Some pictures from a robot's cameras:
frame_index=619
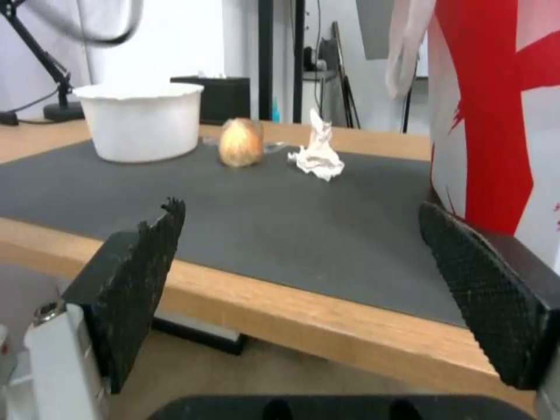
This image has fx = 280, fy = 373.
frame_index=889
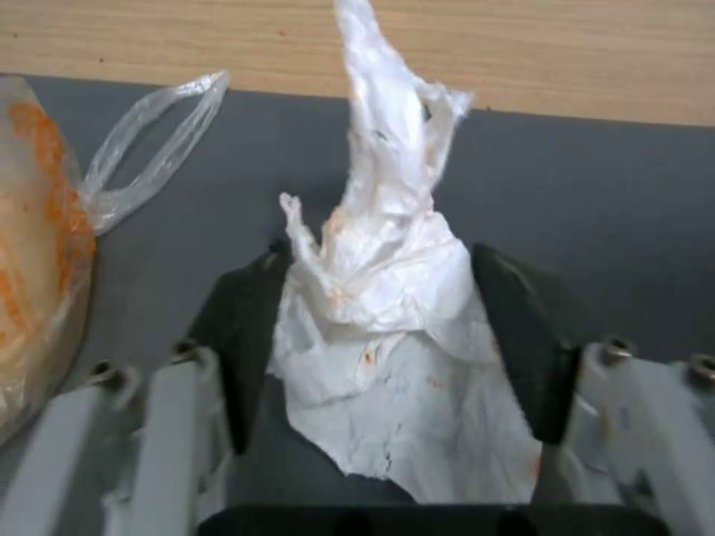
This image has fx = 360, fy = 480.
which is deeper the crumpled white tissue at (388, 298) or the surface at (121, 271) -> surface at (121, 271)
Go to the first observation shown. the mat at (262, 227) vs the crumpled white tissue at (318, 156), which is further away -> crumpled white tissue
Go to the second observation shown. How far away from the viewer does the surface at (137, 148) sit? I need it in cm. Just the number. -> 17.0
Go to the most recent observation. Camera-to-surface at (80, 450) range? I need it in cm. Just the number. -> 6.1
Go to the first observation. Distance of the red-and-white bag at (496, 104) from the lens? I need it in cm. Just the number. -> 20.0
